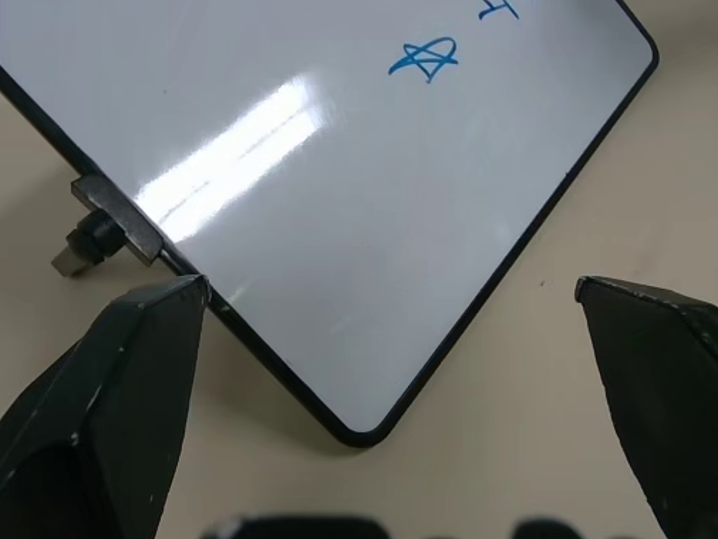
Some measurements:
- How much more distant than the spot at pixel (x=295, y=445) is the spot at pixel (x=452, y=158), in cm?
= 3.2
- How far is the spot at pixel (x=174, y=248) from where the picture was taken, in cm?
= 17.5
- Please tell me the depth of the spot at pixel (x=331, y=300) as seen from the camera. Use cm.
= 19.7
